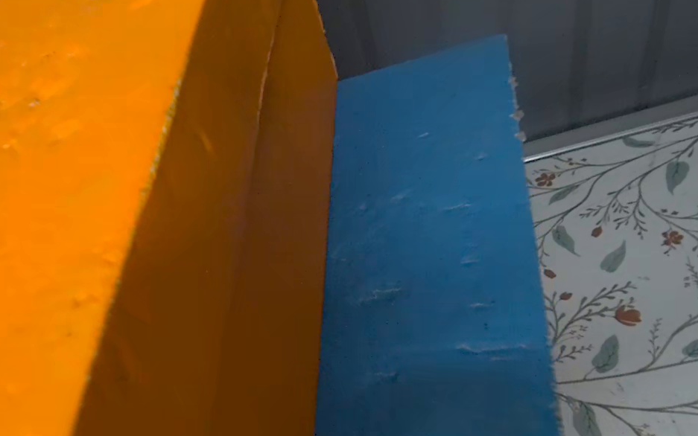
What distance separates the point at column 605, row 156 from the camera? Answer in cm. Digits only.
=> 52.8
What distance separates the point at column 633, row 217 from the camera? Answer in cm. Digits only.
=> 48.2
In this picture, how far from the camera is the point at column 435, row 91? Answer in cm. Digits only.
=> 27.7
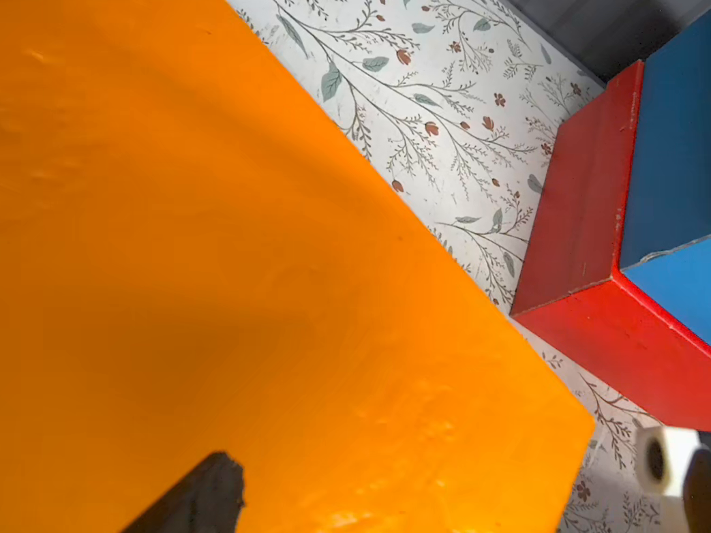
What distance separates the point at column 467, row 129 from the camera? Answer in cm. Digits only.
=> 43.4
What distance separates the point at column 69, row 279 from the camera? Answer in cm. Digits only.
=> 19.4
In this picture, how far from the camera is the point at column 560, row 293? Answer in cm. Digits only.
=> 33.2
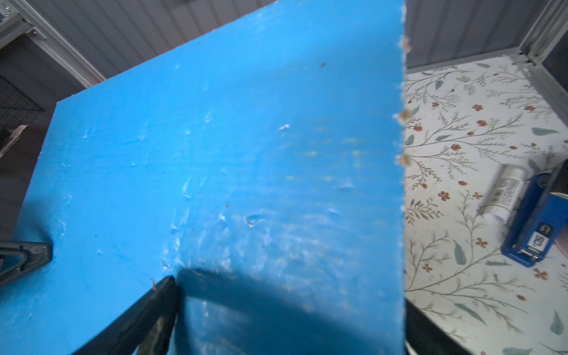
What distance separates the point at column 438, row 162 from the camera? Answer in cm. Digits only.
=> 38.4
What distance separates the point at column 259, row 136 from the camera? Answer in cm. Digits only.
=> 8.9
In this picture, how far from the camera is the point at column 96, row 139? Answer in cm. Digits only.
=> 18.4
